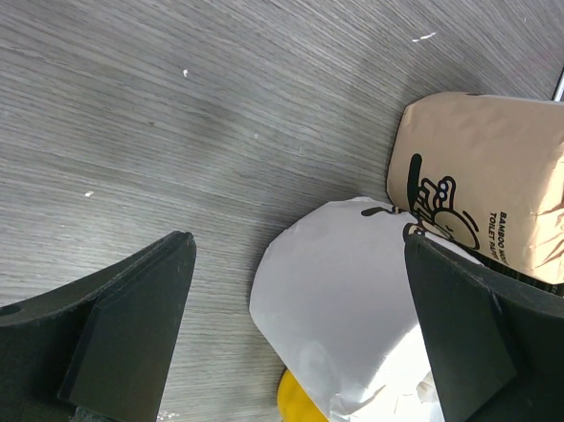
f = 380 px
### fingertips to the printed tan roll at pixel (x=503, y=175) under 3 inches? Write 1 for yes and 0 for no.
0

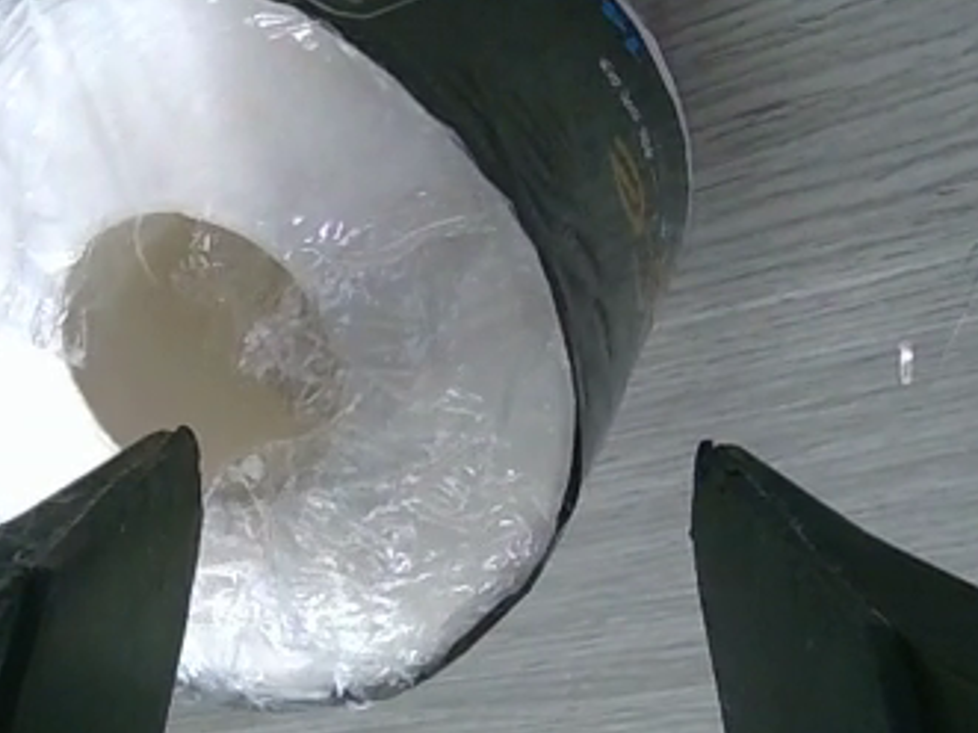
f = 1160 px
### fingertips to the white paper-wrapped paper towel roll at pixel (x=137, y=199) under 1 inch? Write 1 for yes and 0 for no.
0

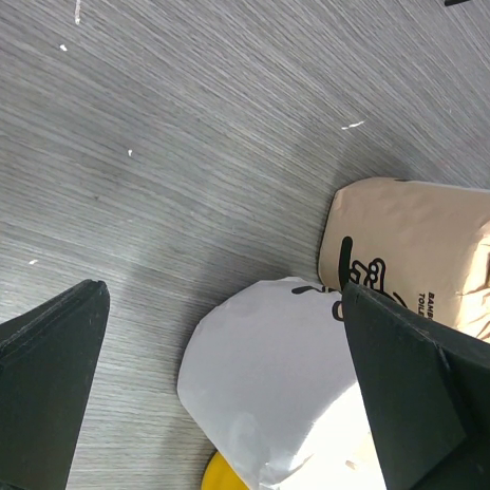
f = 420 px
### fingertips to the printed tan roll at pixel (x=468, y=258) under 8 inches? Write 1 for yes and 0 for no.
1

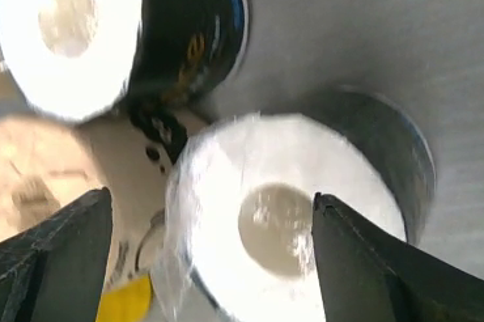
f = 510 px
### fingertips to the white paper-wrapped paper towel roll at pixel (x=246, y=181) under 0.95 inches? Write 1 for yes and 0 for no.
0

